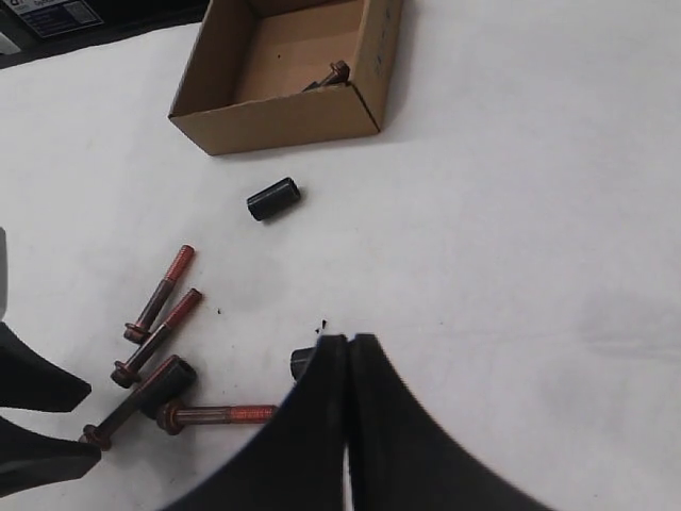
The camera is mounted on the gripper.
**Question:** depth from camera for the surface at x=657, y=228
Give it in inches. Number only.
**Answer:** 9.9

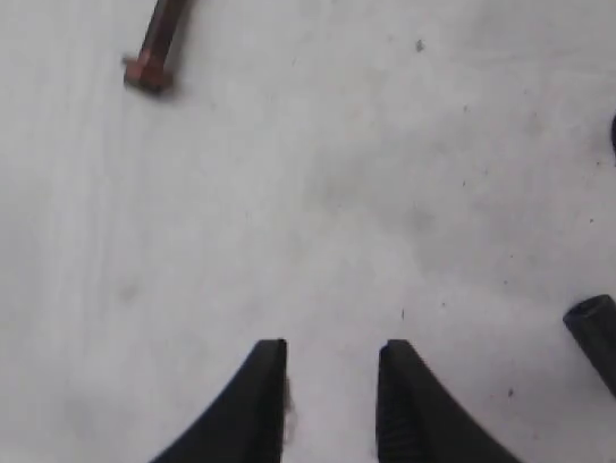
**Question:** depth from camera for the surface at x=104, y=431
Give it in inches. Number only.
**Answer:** 9.1

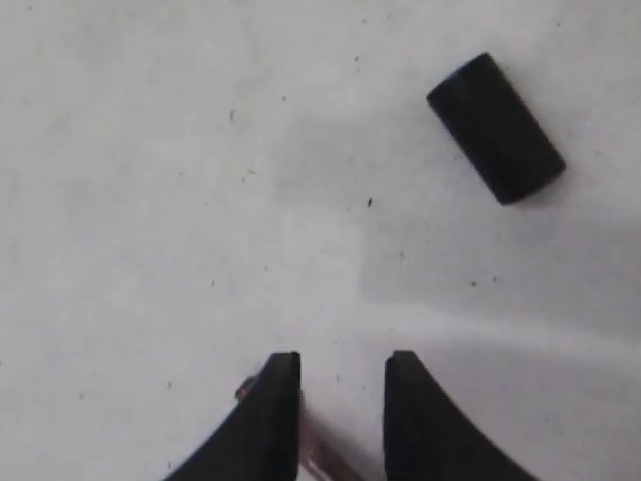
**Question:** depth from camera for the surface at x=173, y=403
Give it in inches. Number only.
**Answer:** 7.2

